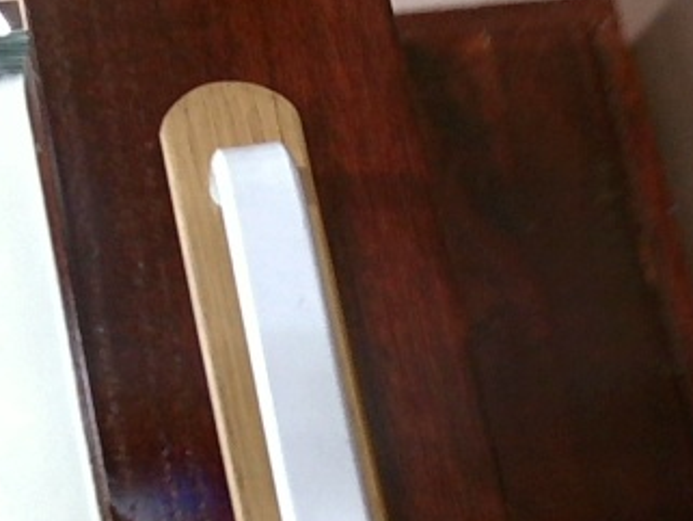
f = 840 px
<question>i need the depth for point (223, 411)
a) 3.4 cm
b) 1.6 cm
c) 15.7 cm
d) 7.3 cm</question>
<answer>c</answer>
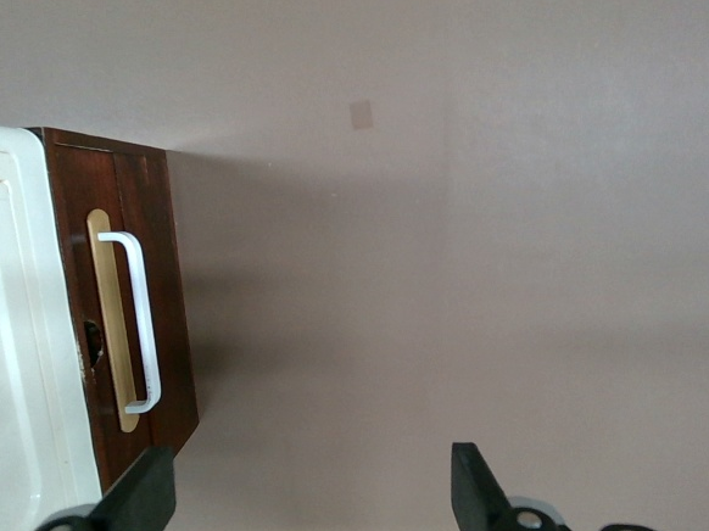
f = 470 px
<question>i need the depth for point (445, 420)
a) 159.2 cm
b) 262.7 cm
c) 58.5 cm
d) 96.5 cm</question>
<answer>c</answer>
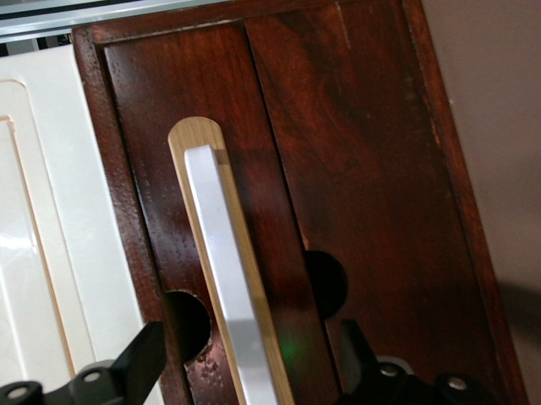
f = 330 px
<question>i need the depth for point (389, 87)
a) 8.8 cm
b) 19.0 cm
c) 41.2 cm</question>
<answer>b</answer>
